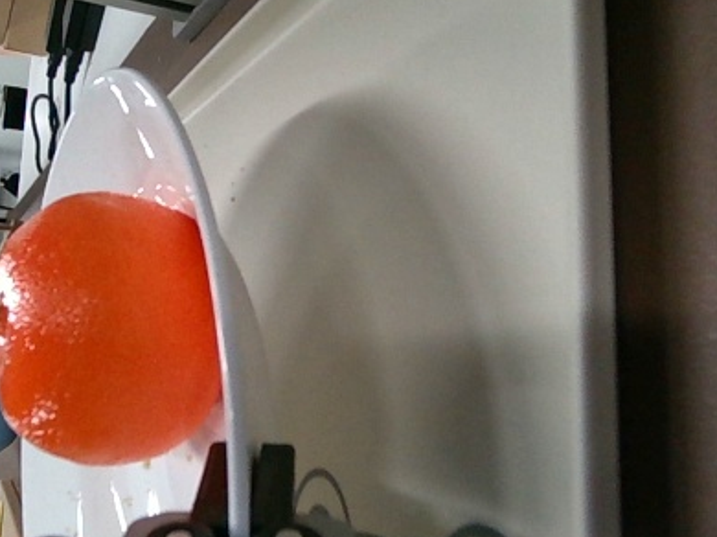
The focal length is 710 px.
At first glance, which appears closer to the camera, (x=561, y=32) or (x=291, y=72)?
(x=561, y=32)

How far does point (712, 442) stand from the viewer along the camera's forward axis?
0.357 feet

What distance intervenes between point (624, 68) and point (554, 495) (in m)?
0.076

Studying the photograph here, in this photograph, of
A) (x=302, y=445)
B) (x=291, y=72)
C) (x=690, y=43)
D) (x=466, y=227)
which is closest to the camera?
(x=690, y=43)

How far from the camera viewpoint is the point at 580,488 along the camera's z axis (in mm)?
122

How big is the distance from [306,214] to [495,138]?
0.284ft

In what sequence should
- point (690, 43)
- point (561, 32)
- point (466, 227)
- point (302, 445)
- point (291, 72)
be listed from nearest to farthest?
point (690, 43), point (561, 32), point (466, 227), point (302, 445), point (291, 72)

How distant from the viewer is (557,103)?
0.138 m

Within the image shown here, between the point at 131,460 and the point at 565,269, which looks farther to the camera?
the point at 131,460

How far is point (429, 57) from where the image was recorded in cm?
17.4

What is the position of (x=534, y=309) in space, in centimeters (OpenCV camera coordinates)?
(3.3, 0.8, 13.9)

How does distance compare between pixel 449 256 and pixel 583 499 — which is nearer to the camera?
pixel 583 499

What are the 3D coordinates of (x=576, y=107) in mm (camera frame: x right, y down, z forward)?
(40, -30, 132)

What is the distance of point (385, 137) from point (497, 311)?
0.063 m

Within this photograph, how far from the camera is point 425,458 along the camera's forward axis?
0.535ft

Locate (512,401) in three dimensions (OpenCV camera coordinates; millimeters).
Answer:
(29, 26, 142)

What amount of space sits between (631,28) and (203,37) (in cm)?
26.4

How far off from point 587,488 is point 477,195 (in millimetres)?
63

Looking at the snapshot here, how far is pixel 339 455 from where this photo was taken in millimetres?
194

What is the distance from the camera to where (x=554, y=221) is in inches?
5.38

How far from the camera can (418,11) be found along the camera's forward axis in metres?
0.179

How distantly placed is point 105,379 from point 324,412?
0.068 meters

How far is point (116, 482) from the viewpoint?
0.266 metres
